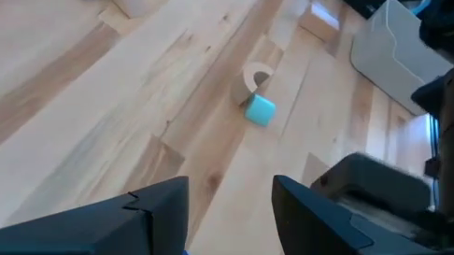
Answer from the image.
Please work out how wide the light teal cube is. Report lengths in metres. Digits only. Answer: 0.034
